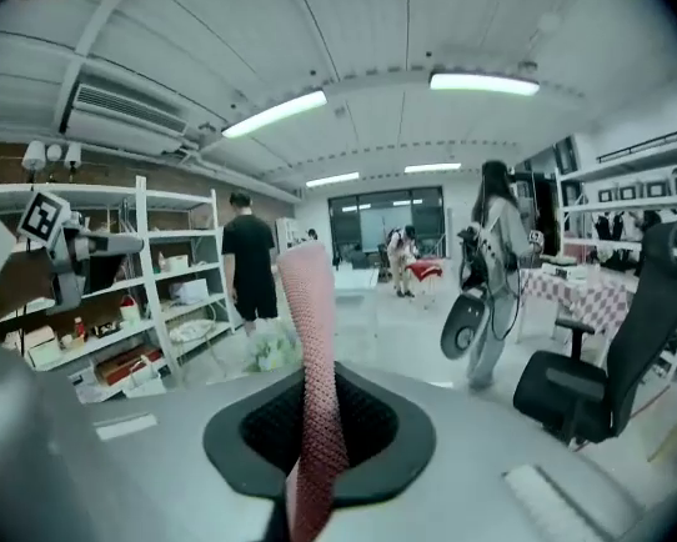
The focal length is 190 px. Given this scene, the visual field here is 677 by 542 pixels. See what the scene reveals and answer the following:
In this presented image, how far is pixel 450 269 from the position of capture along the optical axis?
4.575 m

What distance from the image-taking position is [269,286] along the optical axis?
169.2cm

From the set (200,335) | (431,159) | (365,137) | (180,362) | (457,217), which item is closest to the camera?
(200,335)

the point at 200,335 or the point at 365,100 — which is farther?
the point at 365,100

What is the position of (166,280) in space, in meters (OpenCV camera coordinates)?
(-2.184, 0.134, 1.875)

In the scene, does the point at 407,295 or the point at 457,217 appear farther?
the point at 457,217

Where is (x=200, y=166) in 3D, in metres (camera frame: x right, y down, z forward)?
(-2.024, -1.546, 2.157)

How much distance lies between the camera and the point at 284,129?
2291mm

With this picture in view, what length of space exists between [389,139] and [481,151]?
1.928m

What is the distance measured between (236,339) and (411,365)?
2.160 m

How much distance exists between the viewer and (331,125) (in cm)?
237.1

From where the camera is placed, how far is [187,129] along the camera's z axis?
1671mm

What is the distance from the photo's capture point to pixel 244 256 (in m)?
1.486

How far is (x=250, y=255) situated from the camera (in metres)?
1.507

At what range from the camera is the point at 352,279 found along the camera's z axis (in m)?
1.741

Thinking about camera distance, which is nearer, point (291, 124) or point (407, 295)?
point (291, 124)

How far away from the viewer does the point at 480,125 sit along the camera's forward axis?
2.212 metres

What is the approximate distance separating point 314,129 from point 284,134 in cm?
47.0

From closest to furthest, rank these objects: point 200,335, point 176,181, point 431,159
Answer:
point 200,335, point 176,181, point 431,159

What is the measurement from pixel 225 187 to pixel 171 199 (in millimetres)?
1647

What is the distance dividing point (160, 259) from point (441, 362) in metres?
3.019

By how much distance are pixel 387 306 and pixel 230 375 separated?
2479mm

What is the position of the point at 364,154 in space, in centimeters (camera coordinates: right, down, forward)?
(53.0, -230.3, 335.8)
